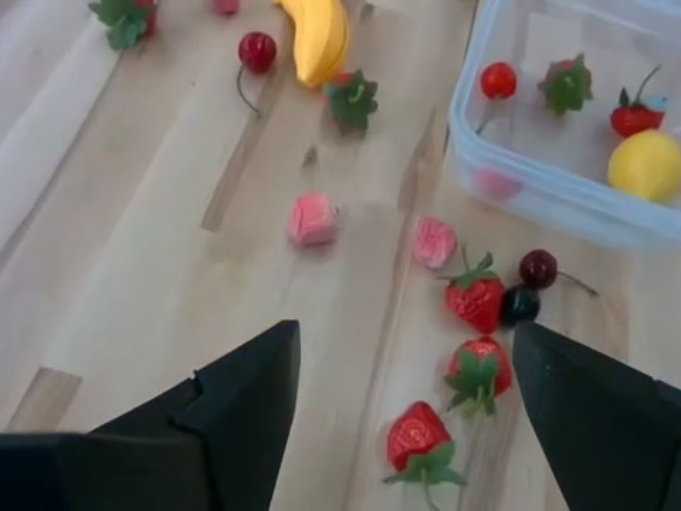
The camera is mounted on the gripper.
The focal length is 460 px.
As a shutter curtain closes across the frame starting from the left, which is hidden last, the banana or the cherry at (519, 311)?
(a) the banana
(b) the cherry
b

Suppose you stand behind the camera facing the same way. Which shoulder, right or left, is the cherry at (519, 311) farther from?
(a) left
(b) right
a

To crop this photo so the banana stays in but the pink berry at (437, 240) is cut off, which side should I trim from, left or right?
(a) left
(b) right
b

